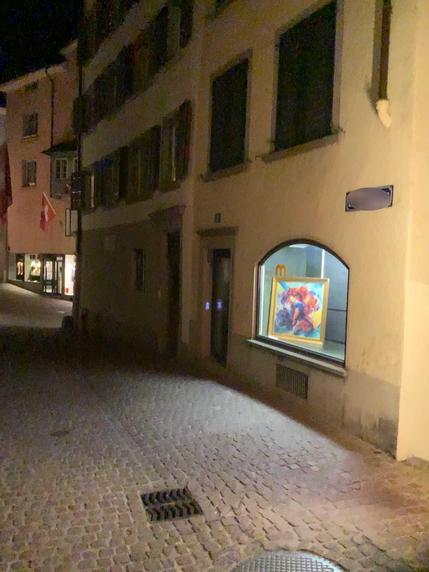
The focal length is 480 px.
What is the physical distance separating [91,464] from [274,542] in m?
1.88

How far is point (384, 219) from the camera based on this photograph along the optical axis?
15.2 ft

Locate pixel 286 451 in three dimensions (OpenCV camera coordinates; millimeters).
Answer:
(694, 1646, 4559)

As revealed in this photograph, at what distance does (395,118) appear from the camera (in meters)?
4.51

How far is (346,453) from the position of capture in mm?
4598

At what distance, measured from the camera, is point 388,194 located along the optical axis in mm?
4578

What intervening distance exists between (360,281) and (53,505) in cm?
336

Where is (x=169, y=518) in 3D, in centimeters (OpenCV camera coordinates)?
(-31, 169, 337)

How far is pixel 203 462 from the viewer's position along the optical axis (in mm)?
4301

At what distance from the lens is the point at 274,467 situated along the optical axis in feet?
13.8

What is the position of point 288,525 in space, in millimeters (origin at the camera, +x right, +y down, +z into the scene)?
(509, 1673, 3242)

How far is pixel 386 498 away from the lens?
368 centimetres

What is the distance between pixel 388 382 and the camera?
4.59 meters

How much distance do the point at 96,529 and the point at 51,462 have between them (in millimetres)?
1194

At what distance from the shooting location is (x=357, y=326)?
482cm
